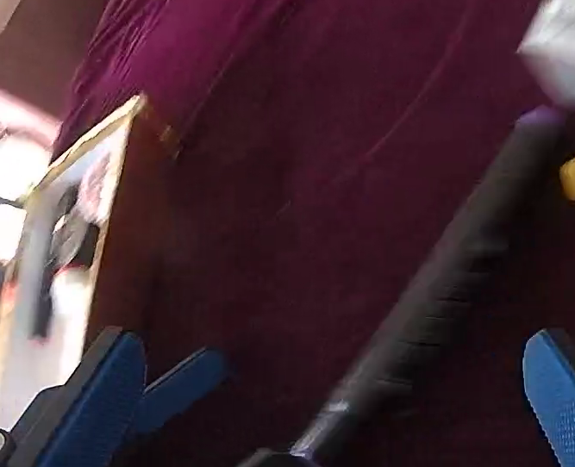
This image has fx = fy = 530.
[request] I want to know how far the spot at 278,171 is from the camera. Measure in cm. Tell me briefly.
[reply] Roughly 26.4 centimeters.
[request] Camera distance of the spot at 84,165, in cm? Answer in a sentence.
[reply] I'd say 43.0 centimeters.
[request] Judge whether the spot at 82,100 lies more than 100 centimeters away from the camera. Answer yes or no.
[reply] No
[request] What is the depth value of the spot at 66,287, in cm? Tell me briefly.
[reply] Estimated at 41.5 centimeters.
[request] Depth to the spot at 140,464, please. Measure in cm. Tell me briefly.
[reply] About 27.9 centimeters.
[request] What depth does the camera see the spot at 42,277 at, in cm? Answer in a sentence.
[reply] The camera is 46.7 centimeters from the spot at 42,277.
